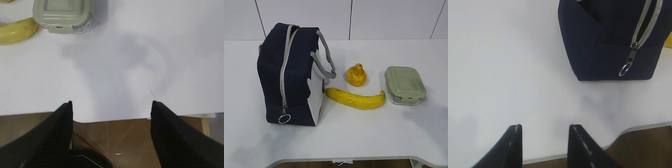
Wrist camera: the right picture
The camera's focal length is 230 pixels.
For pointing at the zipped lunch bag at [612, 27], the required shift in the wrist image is up.
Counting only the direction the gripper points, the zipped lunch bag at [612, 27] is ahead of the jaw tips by 219 mm.
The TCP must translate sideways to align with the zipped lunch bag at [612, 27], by 91 mm to the right.
